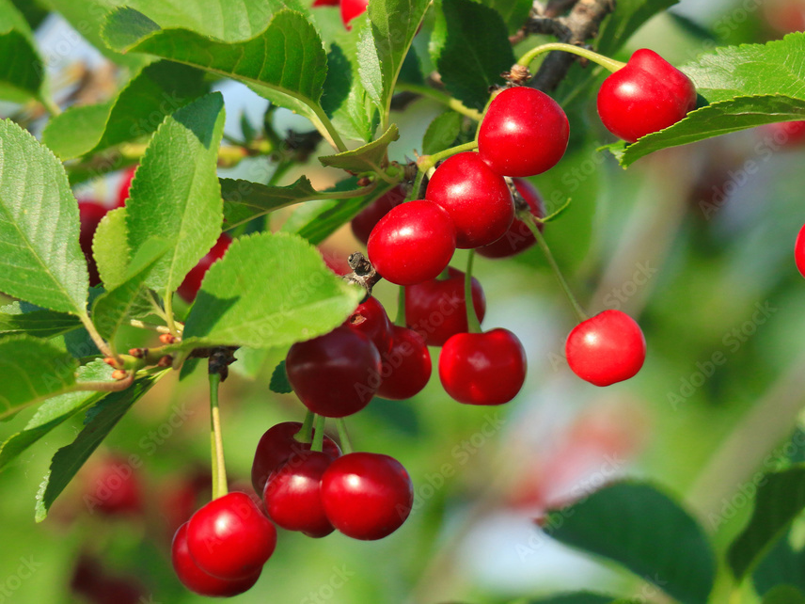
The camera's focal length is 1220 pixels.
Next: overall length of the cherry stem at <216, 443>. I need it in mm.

Somewhere around 27mm.

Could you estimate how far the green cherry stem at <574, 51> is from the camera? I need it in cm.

27.2cm.

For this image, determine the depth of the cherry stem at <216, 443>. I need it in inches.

I'd say 10.3in.

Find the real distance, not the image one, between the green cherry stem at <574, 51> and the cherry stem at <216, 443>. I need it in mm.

Best guess: 117mm.

